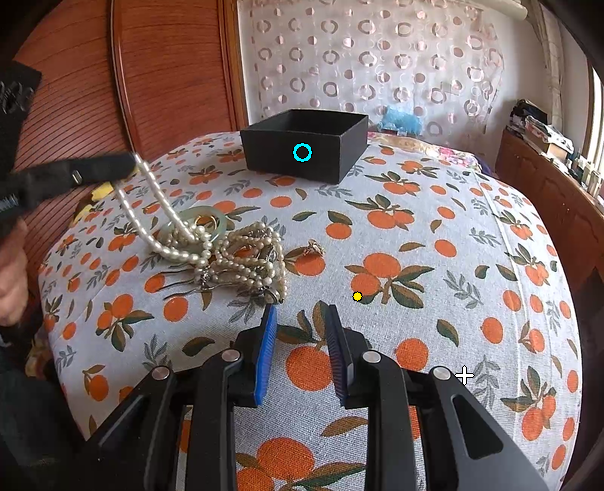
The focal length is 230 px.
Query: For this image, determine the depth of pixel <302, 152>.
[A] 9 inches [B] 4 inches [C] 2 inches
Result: [A] 9 inches
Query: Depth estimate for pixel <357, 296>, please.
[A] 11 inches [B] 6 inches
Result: [B] 6 inches
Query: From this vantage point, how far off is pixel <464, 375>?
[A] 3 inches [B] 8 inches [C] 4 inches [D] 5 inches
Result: [C] 4 inches
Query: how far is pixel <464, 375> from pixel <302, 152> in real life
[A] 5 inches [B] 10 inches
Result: [B] 10 inches
